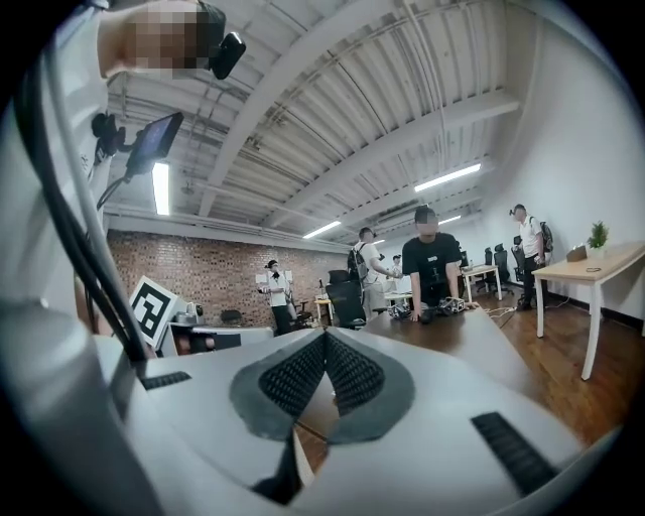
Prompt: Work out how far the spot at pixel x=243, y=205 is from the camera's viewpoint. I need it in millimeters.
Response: Somewhere near 3009 millimeters.

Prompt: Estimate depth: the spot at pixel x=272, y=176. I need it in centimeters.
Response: The camera is 238.7 centimeters from the spot at pixel x=272, y=176.

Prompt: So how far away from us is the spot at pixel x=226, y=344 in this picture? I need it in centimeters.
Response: Roughly 14.7 centimeters from the viewpoint.

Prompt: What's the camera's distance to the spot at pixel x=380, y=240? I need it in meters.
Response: The spot at pixel x=380, y=240 sits about 5.396 meters away.

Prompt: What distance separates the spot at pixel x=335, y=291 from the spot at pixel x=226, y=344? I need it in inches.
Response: 61.9 inches

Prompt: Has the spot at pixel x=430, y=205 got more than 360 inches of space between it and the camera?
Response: No.

